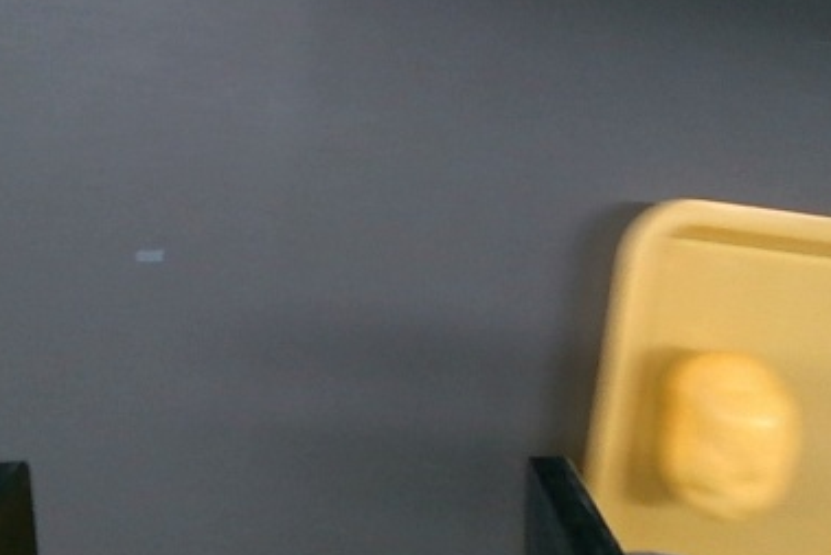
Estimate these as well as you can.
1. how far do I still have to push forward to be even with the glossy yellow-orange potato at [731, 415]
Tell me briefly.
Around 27.4 cm to go.
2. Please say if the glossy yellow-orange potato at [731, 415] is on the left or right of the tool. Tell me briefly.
From what I can see, right.
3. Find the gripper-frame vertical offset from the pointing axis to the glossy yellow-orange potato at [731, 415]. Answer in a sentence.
Move 7.9 cm down.
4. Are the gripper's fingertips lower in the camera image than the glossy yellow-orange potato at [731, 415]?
Yes.
